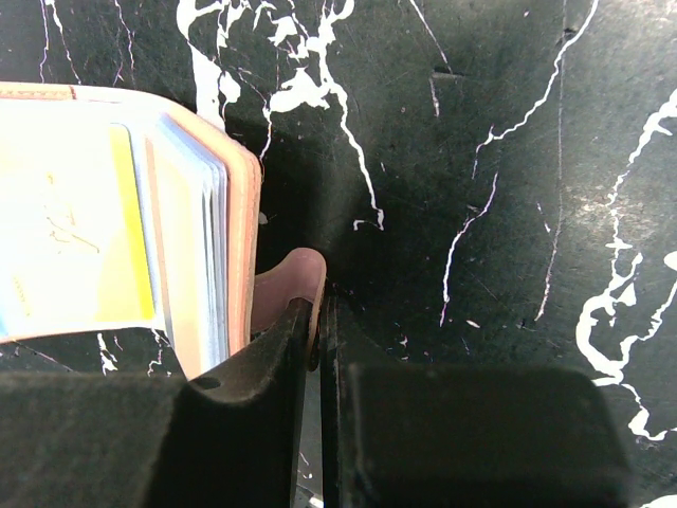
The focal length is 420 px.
Report the depth value at the spot at pixel column 541, row 233.

11 cm.

Straight-line distance, the spot at pixel column 637, row 236 to the spot at pixel column 116, row 177?

16 cm.

the depth at the spot at pixel column 116, row 177?

14 cm.

The spot at pixel column 541, row 233 to the spot at pixel column 660, row 365, how far?

5 cm.

Depth-wise, which is further back, the spot at pixel column 653, row 135 or the spot at pixel column 660, row 365?

The spot at pixel column 660, row 365.

The spot at pixel column 653, row 135 from the spot at pixel column 355, row 285, distance?

9 cm.

